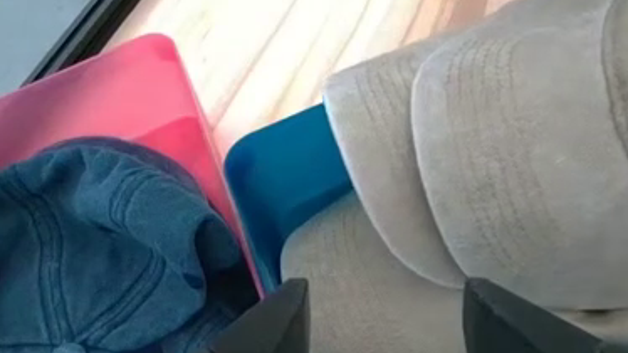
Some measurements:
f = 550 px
Prompt: Looking down from my wrist, is the blue denim cap at (51, 300) off to my left?
1. No
2. Yes
Response: 2

Prompt: How far would my fingertips travel in a straight line to get to the pink bin at (17, 115)?
1. 0.153 m
2. 0.074 m
3. 0.315 m
4. 0.650 m
Response: 3

Prompt: what's the forward distance to the blue denim cap at (51, 300) from the fingertips along the gripper's pointing direction
1. 0.091 m
2. 0.135 m
Response: 2

